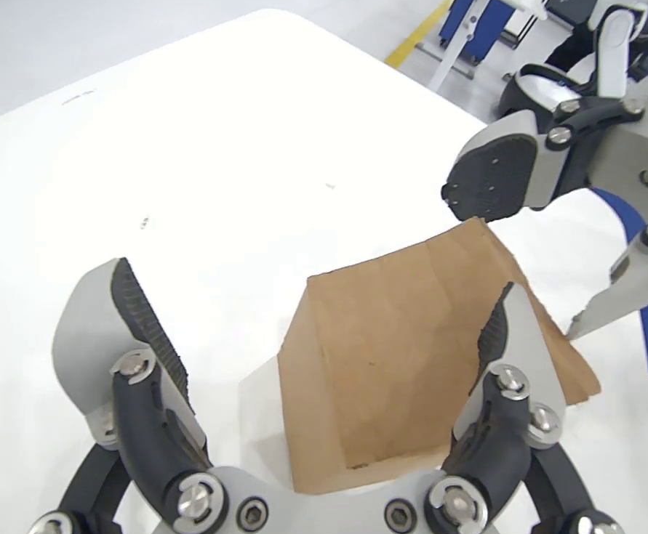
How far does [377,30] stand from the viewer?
7.940 ft

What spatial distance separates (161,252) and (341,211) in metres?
0.152

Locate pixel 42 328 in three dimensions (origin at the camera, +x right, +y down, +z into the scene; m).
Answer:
(-0.154, 0.033, 0.184)

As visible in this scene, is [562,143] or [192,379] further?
[192,379]

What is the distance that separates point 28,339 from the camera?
179 millimetres

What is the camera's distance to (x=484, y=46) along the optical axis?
2.415 metres

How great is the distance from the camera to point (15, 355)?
0.566ft

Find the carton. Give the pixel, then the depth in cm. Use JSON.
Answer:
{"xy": [396, 354], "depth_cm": 13.0}

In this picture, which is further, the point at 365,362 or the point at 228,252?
the point at 228,252

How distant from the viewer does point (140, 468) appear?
0.060 metres

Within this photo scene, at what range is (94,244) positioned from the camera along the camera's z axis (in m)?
0.220

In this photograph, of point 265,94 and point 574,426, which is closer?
point 574,426

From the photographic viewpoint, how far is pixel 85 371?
7.4cm

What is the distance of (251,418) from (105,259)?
0.135m

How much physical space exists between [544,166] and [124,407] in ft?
0.572

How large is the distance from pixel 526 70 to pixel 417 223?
7.643 ft

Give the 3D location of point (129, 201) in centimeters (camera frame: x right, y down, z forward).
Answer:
(-13.9, -4.7, 24.7)

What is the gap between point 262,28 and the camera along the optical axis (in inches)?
17.79
